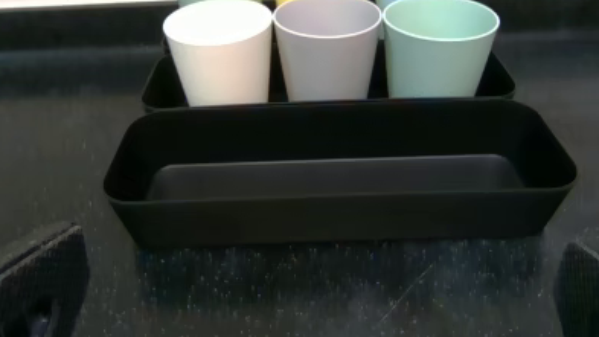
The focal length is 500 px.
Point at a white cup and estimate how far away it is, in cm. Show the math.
Location: (226, 19)
Opposite edges: (171, 54), (270, 49)
Apparent size = √((270 − 171)² + (54 − 49)²) = 99 px
Physical size ≈ 7.2 cm
Depth = focal length × physical size / apparent size = 500 × 7.2 / 99 = 36.4 cm
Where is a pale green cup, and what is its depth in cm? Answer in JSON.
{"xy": [439, 26], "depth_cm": 40.2}
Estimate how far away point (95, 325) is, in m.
0.256
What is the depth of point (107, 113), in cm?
43.5
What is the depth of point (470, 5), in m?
0.391
